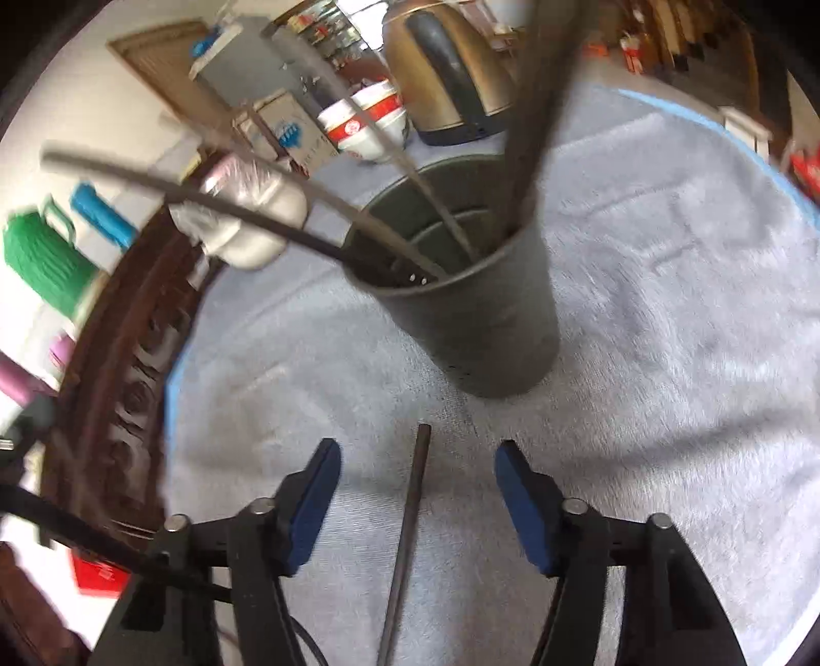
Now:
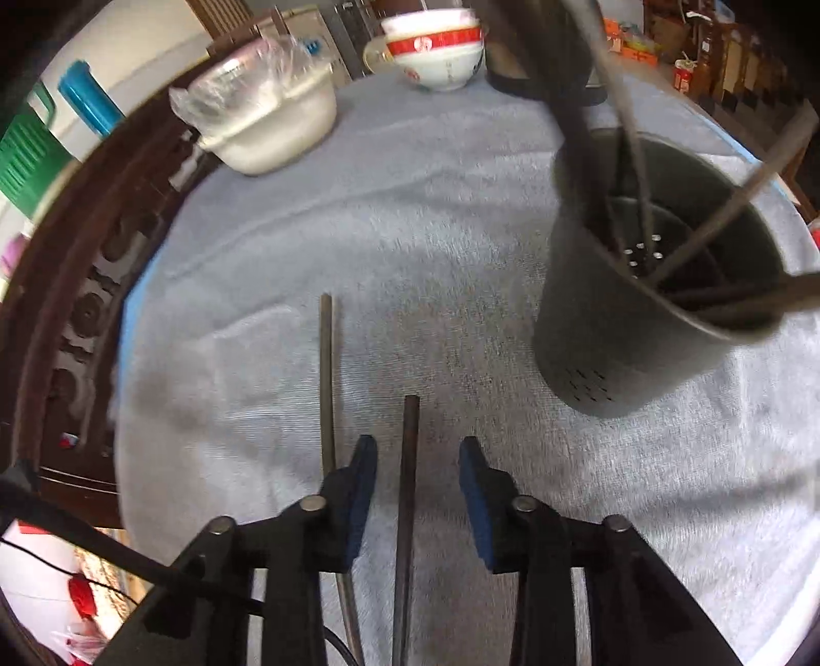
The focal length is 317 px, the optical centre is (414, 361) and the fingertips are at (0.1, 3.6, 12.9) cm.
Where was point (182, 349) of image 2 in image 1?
[212, 413]
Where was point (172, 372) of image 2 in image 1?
[207, 434]
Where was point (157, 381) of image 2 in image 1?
[196, 443]
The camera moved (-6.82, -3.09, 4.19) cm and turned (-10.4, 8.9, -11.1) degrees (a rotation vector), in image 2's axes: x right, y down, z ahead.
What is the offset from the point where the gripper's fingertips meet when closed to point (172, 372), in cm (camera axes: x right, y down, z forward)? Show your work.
In image 1: (207, 434)
Lens distortion: significant, but it mostly cancels in the depth
With the camera's turn undone = (207, 434) rotated by (10.4, -8.9, 11.1) degrees = (126, 330)
Disparity in x = 126 − 172 = -46 px
Pixels from centre = 126 − 414 = -288 px
Depth = (focal length × move right − pixels from centre × move ahead) / disparity = (317 × (-6.82) − (-288) × 4.19) / (-46) = (-2161.94 − (-1206.72)) / (-46) = -955.22 / (-46) = 20.8 cm
Right of the camera ≈ -20.3 cm
Down from the camera ≈ 0.9 cm
Offset = (right, down, depth) − fingertips = (-20.3, 0.9, 20.8) − (0.1, 3.6, 12.9) = (-20.4, -2.7, 7.9) cm
Between the fingers? no
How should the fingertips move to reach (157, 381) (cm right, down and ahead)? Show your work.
In image 1: (196, 443)
Lens distortion: too large to triangulate
Depth by eye ≈ 21.7 cm
Right of the camera ≈ -23.6 cm
Down from the camera ≈ 1.9 cm
Offset = (right, down, depth) − fingertips = (-23.6, 1.9, 21.7) − (0.1, 3.6, 12.9) = (-23.7, -1.7, 8.8) cm
Between the fingers? no
